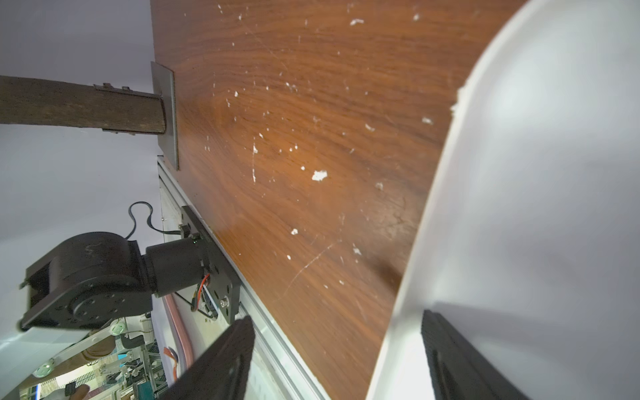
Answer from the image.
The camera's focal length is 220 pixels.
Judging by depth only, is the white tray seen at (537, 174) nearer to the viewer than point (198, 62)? yes
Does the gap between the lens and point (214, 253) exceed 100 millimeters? yes
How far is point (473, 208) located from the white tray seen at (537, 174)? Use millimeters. About 19 millimeters, straight-line.
